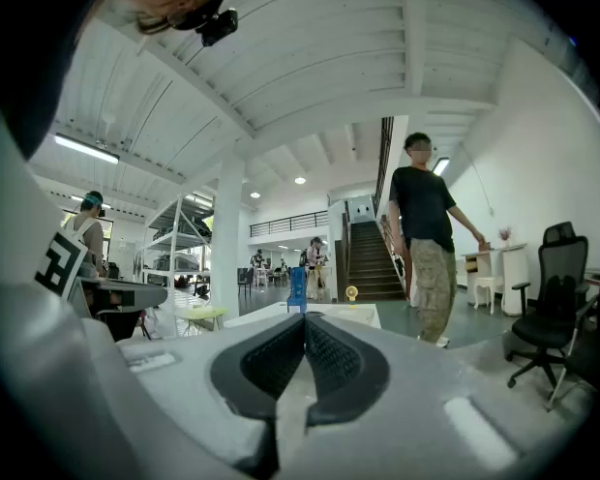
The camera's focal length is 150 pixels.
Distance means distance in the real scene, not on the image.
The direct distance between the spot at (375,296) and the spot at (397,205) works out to 2.36 metres.
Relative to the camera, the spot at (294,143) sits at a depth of 6.11 metres.
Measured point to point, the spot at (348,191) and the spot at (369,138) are 3.02 metres apart.
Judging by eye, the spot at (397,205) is 1.07 metres from the camera.
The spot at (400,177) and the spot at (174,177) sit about 3.78 metres from each other.
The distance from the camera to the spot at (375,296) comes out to 2.75 metres.
